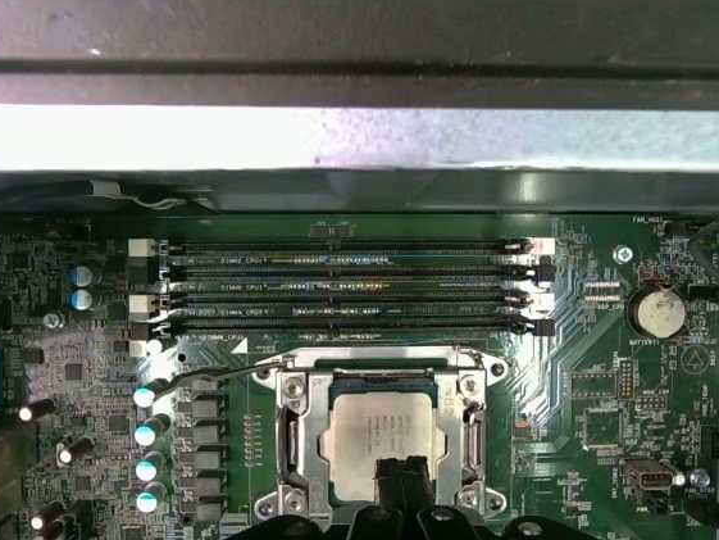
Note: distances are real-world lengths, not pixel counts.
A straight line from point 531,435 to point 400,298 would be 80 millimeters long.
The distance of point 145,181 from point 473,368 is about 138 millimeters.
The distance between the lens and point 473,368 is 202 millimeters.
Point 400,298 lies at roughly 203 millimeters from the camera.
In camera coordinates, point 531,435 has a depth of 208 millimeters.
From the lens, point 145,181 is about 163 millimeters away.
